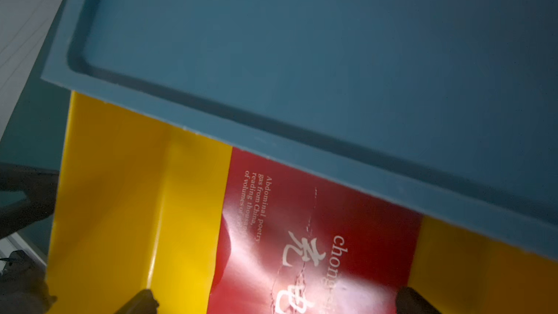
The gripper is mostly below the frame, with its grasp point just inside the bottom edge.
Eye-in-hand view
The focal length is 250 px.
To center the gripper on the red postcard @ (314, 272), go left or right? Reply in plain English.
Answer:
I'm going with right.
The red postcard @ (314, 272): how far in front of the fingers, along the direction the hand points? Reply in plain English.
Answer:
3.3 centimeters in the pointing direction.
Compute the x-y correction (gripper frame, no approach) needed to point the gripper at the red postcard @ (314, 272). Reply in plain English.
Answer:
It's 2.3 centimeters to the right and 2.1 centimeters down in the gripper's frame.
